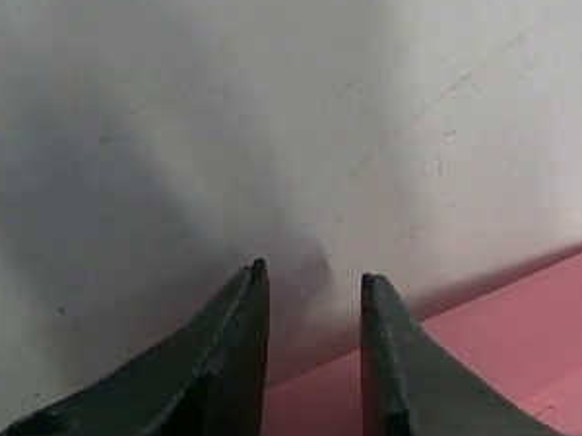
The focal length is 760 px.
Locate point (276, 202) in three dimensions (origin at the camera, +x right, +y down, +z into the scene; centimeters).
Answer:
(-0.3, -0.3, 15.6)

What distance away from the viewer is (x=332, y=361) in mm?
164

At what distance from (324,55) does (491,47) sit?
4.0 centimetres

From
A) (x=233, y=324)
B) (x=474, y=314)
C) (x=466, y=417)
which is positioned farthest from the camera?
(x=474, y=314)

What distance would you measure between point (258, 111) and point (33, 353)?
0.208ft

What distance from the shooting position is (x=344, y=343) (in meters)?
0.179

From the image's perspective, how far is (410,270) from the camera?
178 millimetres

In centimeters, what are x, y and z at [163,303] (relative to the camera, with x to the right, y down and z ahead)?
(-2.5, 1.7, 15.6)

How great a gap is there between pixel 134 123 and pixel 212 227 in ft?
0.089

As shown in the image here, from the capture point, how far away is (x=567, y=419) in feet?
0.540

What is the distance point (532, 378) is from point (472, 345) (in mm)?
14

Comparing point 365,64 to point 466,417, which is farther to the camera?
point 365,64

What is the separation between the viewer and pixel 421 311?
185 millimetres

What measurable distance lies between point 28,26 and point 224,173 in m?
0.044

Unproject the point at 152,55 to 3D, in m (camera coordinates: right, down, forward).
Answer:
(-0.024, -0.029, 0.134)

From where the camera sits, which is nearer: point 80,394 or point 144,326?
point 80,394

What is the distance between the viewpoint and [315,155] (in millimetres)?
155

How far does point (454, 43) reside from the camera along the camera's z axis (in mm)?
157

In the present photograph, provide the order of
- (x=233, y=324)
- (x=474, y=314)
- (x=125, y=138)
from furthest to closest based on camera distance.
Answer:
(x=474, y=314) > (x=125, y=138) > (x=233, y=324)

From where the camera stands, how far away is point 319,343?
176 millimetres

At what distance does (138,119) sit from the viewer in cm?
13.8

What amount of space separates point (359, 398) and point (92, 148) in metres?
0.072
